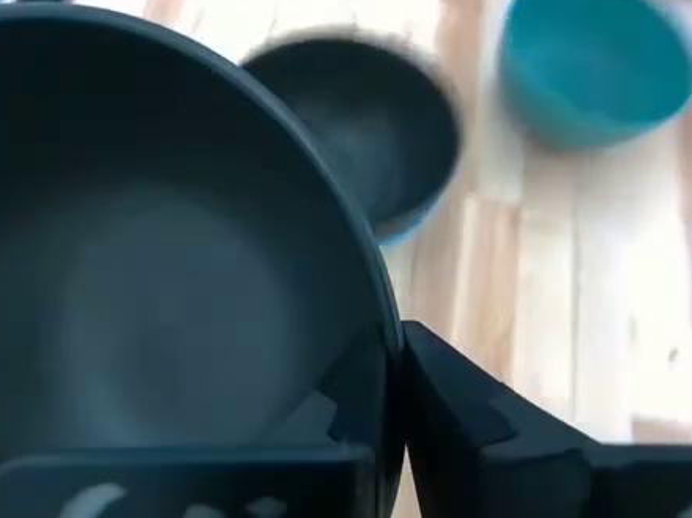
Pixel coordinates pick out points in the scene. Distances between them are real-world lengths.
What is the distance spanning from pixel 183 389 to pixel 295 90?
0.874 ft

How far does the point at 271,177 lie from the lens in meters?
0.124

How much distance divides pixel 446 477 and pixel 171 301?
0.097 meters

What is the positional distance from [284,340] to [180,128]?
2.36 inches

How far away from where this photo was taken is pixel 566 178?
41.7 centimetres

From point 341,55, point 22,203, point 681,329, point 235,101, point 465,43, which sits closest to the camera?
point 235,101

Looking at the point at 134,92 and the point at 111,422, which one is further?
the point at 111,422

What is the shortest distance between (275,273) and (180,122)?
44 millimetres

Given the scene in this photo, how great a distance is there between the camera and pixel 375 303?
4.22 inches

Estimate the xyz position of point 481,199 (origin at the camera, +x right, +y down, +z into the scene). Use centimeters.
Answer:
(10.6, -4.7, 40.2)

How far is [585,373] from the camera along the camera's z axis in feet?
1.188

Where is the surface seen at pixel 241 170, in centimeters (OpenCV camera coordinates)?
(-2.6, -2.2, 12.6)

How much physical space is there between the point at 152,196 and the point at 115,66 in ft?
0.118

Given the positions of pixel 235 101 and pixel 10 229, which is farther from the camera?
pixel 10 229

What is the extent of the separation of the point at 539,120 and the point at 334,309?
0.314 metres

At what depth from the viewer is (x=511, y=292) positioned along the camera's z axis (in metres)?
0.378

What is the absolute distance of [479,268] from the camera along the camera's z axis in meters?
0.381

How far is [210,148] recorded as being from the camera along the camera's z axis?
12.4cm

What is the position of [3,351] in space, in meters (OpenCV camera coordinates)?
(-0.095, 0.026, 0.140)

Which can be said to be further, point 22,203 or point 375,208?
point 375,208

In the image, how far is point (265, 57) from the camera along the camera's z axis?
34.4 centimetres

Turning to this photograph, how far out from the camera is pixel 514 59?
36.4cm

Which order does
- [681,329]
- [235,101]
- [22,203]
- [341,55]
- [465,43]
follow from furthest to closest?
[465,43]
[681,329]
[341,55]
[22,203]
[235,101]
